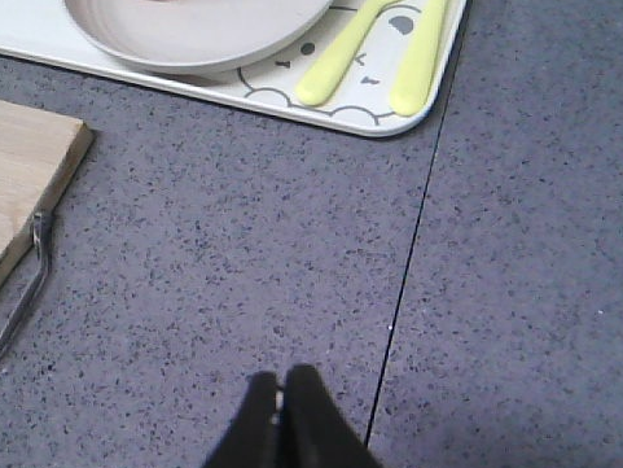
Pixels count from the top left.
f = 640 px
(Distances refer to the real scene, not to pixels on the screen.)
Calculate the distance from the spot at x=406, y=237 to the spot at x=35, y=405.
About 21.1 cm apart.
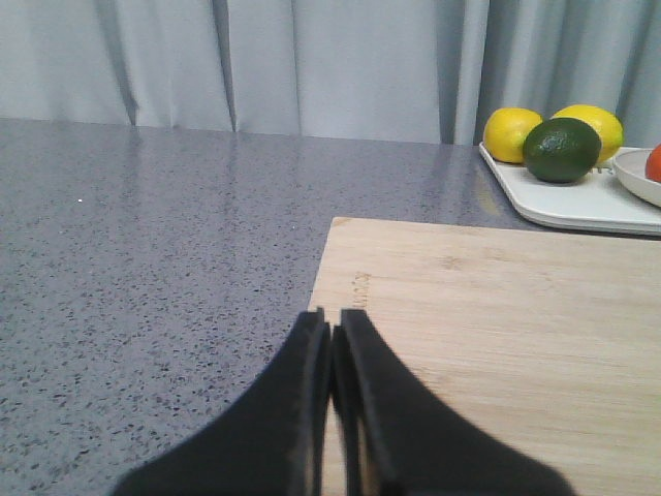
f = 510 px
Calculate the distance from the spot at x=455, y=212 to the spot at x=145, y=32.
About 45.3 cm apart.
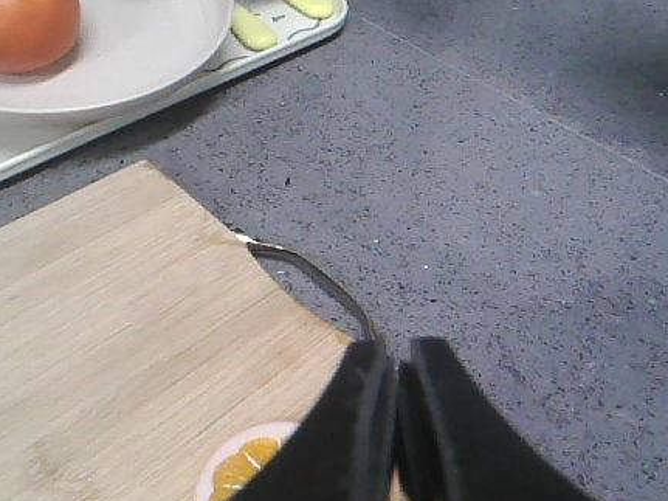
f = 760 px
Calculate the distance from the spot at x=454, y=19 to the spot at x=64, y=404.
About 37.2 cm apart.
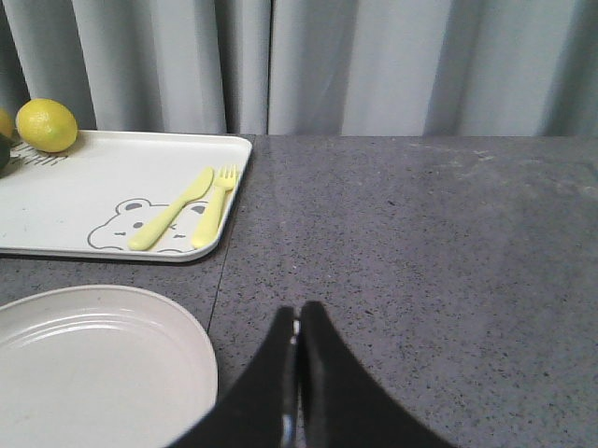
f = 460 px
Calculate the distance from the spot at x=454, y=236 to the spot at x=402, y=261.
About 7.3 cm apart.
